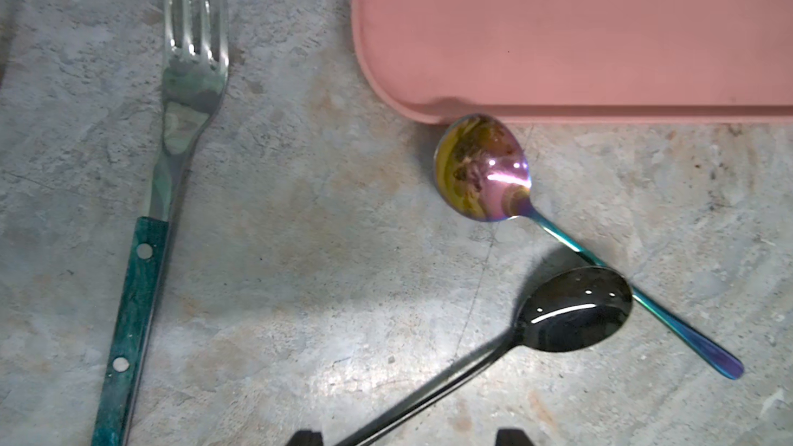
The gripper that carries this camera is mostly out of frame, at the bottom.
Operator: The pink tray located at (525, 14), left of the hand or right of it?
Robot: right
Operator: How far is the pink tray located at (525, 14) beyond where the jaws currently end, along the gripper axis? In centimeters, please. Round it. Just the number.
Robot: 13
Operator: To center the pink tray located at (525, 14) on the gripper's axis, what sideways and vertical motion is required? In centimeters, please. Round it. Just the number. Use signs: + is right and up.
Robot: 5, 10
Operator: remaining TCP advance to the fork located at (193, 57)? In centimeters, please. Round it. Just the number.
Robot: 10
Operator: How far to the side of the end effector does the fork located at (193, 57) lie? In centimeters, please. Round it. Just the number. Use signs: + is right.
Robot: -9
